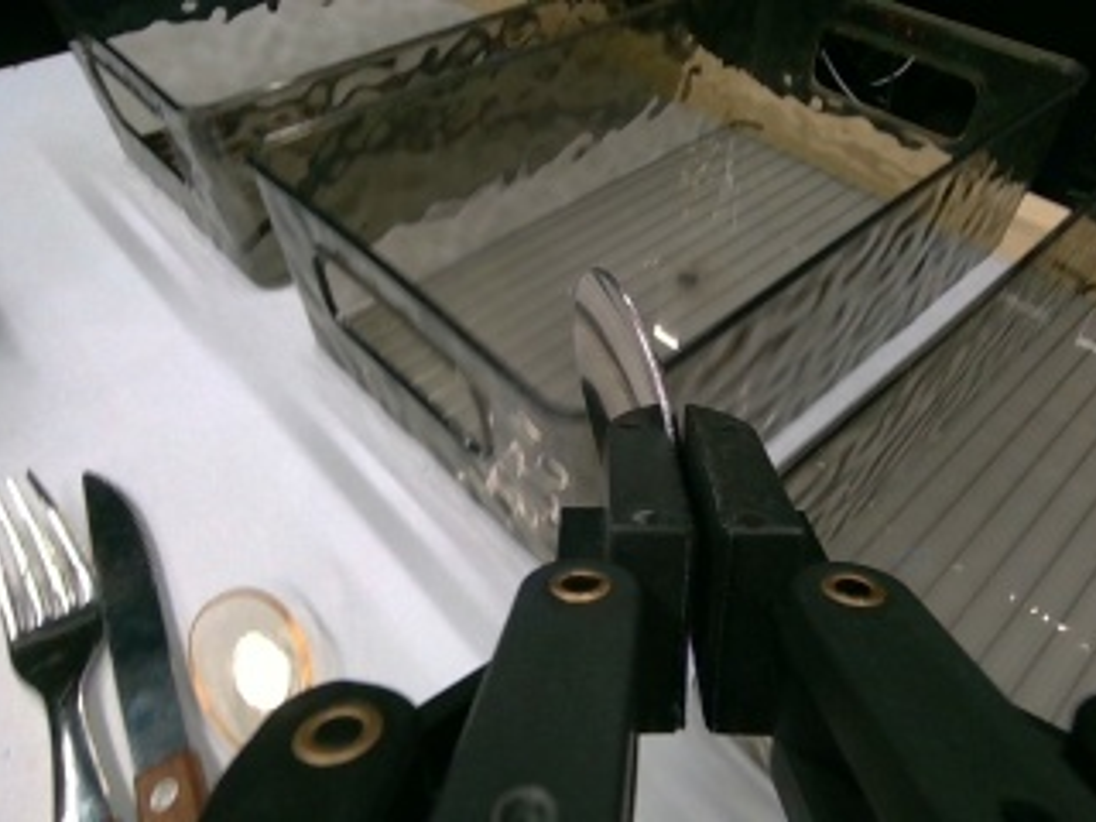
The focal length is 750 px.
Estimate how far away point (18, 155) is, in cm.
37.1
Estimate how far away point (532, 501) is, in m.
0.193
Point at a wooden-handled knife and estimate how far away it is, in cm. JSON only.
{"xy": [169, 762], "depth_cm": 17.3}
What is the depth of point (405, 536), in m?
0.224
